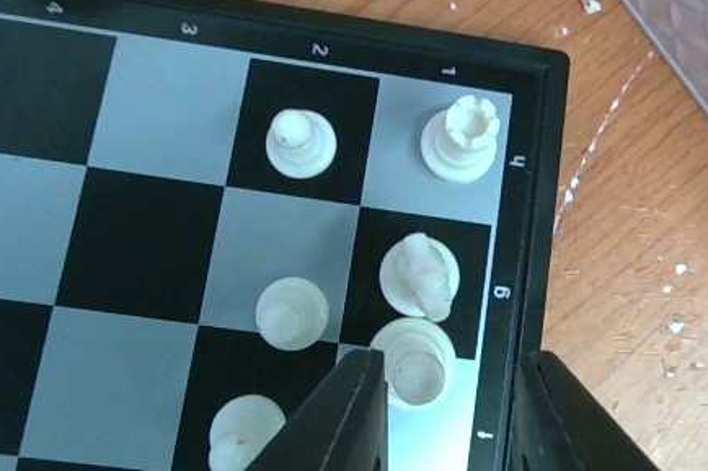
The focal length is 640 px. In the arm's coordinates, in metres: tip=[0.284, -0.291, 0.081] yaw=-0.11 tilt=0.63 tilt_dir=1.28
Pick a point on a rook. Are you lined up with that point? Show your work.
Rook: pixel (465, 132)
Spot straight below the gripper: (429, 361)
Error right in the image ≈ 0.006 m
Error up in the image ≈ 0.045 m
Image right, in the arm's axes = (cos(yaw), sin(yaw)) = (cos(-0.11), sin(-0.11)) = (0.994, -0.110)
Image up, in the arm's axes = (-sin(yaw), cos(yaw)) = (0.110, 0.994)
Move = error right × image right + error up × image up = 0.006 × (0.994, -0.110) + 0.045 × (0.110, 0.994) = (0.011, 0.044) m
Goal = tip + move = (0.284, -0.291) + (0.011, 0.044) = (0.295, -0.247) m
Length of the move = √(0.011² + 0.044²) = 0.045 m
Lined up (within 0.02 m)? 0.045 ≥ 0.02, so no
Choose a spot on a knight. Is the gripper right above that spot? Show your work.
Knight: pixel (418, 274)
Spot straight below the gripper: (429, 361)
Error right in the image ≈ -0.003 m
Error up in the image ≈ 0.018 m
Image right, in the arm's axes = (cos(yaw), sin(yaw)) = (cos(-0.11), sin(-0.11)) = (0.994, -0.110)
Image up, in the arm's axes = (-sin(yaw), cos(yaw)) = (0.110, 0.994)
Move = error right × image right + error up × image up = -0.003 × (0.994, -0.110) + 0.018 × (0.110, 0.994) = (-0.001, 0.018) m
Goal = tip + move = (0.284, -0.291) + (-0.001, 0.018) = (0.283, -0.273) m
Length of the move = √((-0.001)² + 0.018²) = 0.018 m
Lined up (within 0.02 m)? 0.018 < 0.02, so yes
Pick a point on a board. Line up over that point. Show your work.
Board: pixel (526, 193)
Spot straight below the gripper: (429, 361)
Error right in the image ≈ 0.025 m
Error up in the image ≈ 0.037 m
Image right, in the arm's axes = (cos(yaw), sin(yaw)) = (cos(-0.11), sin(-0.11)) = (0.994, -0.110)
Image up, in the arm's axes = (-sin(yaw), cos(yaw)) = (0.110, 0.994)
Move = error right × image right + error up × image up = 0.025 × (0.994, -0.110) + 0.037 × (0.110, 0.994) = (0.029, 0.034) m
Goal = tip + move = (0.284, -0.291) + (0.029, 0.034) = (0.313, -0.257) m
Length of the move = √(0.029² + 0.034²) = 0.045 m
Lined up before the move (within 0.02 m)? 0.045 ≥ 0.02, so no
